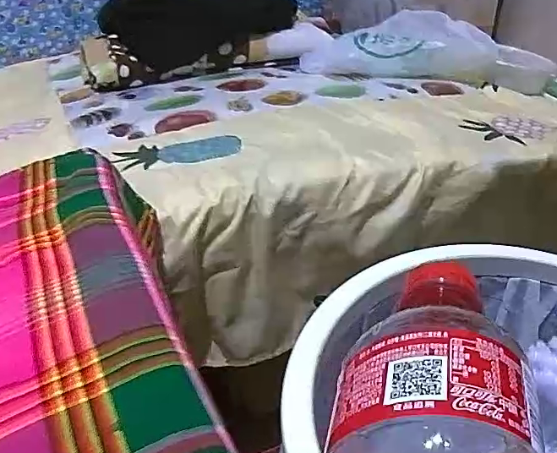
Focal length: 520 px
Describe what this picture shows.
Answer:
A clear plastic bottle with a red label and cap is at a round white bin, with a bright plaid cloth to the left and a bed with a fruit-patterned cover behind.
Tell me how far into the scene pixel x=324, y=220 sits, measured from the camera.
Answer:
Approx. 22 inches.
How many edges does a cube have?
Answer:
Twelve edges
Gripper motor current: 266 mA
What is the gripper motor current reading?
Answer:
The gripper motor current is 266 mA.
In this image, which is closer: pixel x=372, y=286 or pixel x=445, y=164?
Answer:
Pixel x=372, y=286.
How far from the camera would you say the white trash bin @ x=301, y=383 is?
Answer:
Approx. 8 inches.
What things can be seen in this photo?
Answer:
Plastic bottle, white bin, plaid cloth, bed, plastic bag
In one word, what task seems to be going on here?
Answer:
Cleaning
